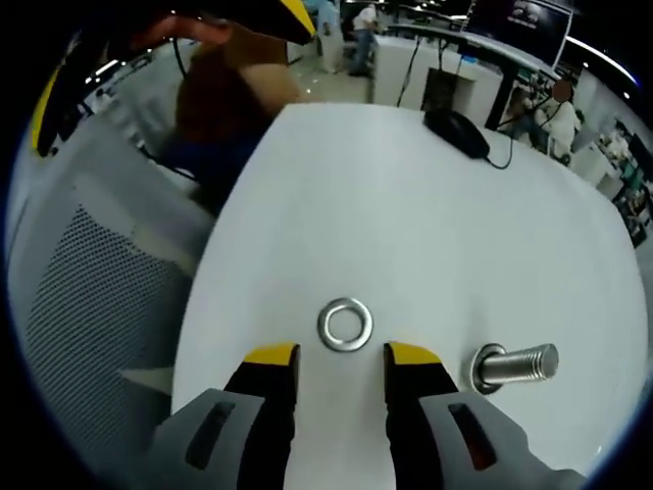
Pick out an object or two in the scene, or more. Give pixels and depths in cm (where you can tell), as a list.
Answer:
- flat silver steel washer (345, 324): 13.5 cm
- white tabletop (407, 204): 18.5 cm
- silver threaded steel bolt (514, 366)

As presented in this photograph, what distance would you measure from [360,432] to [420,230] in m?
0.16

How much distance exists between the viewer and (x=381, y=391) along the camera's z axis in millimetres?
112

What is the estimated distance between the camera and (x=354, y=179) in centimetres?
20.2

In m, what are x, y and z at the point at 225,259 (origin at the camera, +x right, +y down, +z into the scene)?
(-0.089, 0.008, 0.161)

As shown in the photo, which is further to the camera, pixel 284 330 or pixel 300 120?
pixel 300 120

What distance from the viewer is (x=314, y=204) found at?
0.19 metres

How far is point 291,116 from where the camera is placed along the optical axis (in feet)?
0.92

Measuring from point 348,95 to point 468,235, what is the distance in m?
2.71

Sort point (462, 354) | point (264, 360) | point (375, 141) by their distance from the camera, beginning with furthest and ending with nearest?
point (375, 141) > point (462, 354) > point (264, 360)

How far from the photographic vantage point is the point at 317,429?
100mm

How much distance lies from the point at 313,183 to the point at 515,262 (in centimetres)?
21.1

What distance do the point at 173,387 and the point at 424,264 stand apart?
0.22 m

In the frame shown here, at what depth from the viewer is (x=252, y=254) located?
16.3cm

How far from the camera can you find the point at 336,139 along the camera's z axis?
24.1 cm

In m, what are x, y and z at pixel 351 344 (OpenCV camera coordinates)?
(0.011, 0.060, 0.127)

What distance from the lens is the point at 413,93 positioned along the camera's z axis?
137.6 cm

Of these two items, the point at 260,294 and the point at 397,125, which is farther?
the point at 397,125
